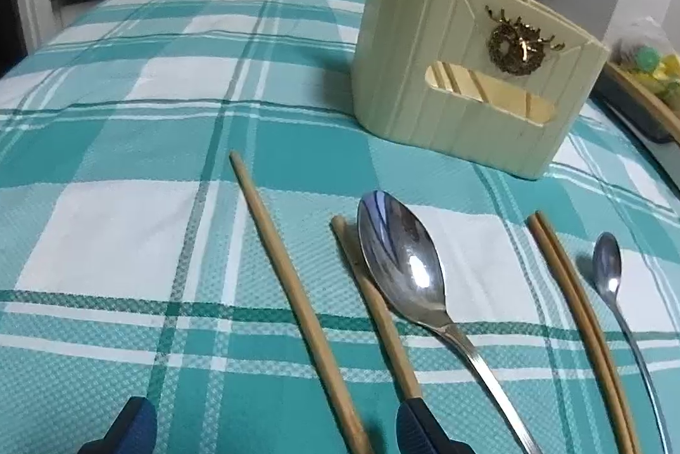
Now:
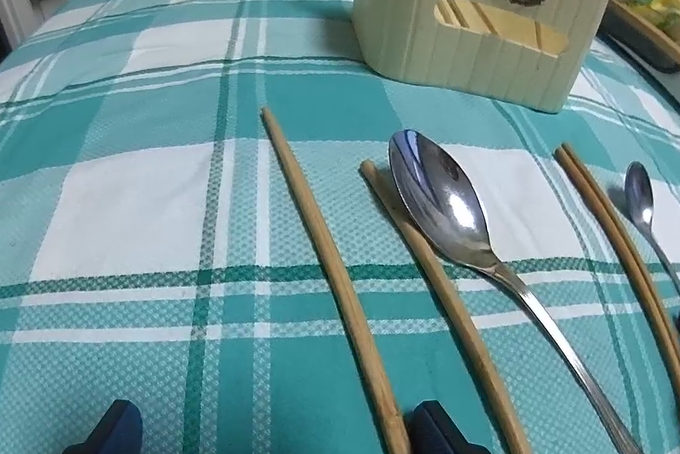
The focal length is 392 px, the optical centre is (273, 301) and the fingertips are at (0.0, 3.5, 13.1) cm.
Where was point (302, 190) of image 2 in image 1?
[272, 238]
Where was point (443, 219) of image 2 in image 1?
[401, 277]
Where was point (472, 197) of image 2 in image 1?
[432, 259]
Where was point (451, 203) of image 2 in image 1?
[410, 263]
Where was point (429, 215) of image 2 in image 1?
[388, 273]
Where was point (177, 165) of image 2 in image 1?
[162, 200]
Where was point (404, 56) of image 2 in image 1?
[391, 116]
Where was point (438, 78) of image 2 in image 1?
[422, 140]
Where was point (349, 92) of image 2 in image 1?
[334, 146]
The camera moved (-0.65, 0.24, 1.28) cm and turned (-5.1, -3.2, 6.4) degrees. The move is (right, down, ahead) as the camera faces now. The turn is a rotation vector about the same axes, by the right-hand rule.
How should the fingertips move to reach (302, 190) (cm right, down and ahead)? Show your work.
In image 1: (272, 238)
Lens distortion: too large to triangulate
Estimated depth ≈ 16.0 cm
Right of the camera = (x - centre x) · depth / focal length = (302 - 273) · 16.0 / 392 = 1.2 cm
Down from the camera = (y - centre y) · depth / focal length = (190 - 301) · 16.0 / 392 = -4.5 cm
From the fingertips = (right, down, depth) - fingertips = (1.2, -4.5, 16.0) - (0.0, 3.5, 13.1) = (1.2, -8.0, 2.9) cm
Between the fingers? no
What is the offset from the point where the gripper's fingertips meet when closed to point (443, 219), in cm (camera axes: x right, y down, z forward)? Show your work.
In image 1: (401, 277)
Lens distortion: too large to triangulate
Estimated depth ≈ 13.6 cm
Right of the camera ≈ 6.4 cm
Down from the camera ≈ -3.1 cm
From the fingertips = (right, down, depth) - fingertips = (6.4, -3.1, 13.6) - (0.0, 3.5, 13.1) = (6.4, -6.6, 0.5) cm
Between the fingers? no
